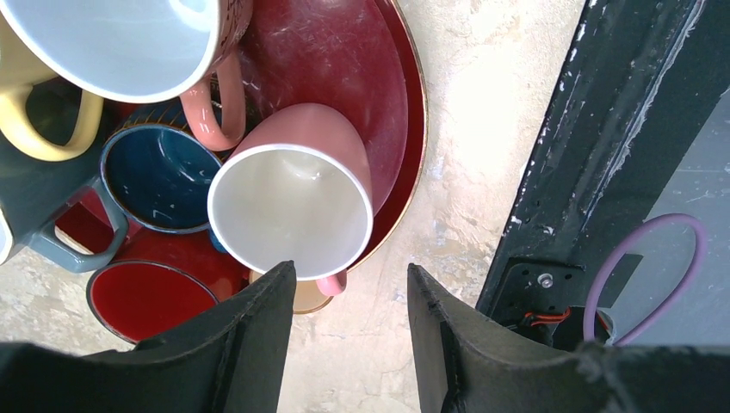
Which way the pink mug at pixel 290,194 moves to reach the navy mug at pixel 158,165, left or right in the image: left.
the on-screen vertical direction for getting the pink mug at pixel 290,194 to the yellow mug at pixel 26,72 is up
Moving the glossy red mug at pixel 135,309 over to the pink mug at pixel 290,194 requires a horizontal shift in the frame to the right.
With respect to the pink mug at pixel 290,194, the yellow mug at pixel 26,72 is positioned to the left in the frame.
